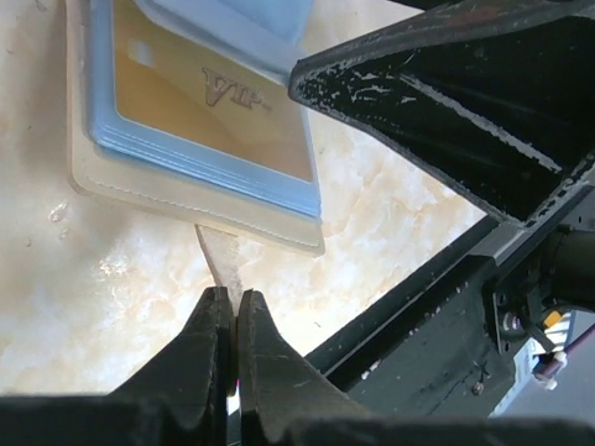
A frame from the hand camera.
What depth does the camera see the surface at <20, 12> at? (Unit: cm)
15.5 centimetres
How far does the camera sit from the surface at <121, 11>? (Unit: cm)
16.1 centimetres
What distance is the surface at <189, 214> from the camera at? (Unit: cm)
15.7 centimetres
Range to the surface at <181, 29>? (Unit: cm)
17.4 centimetres
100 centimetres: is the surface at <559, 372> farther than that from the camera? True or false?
false
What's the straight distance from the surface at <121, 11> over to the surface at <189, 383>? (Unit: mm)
126 millimetres
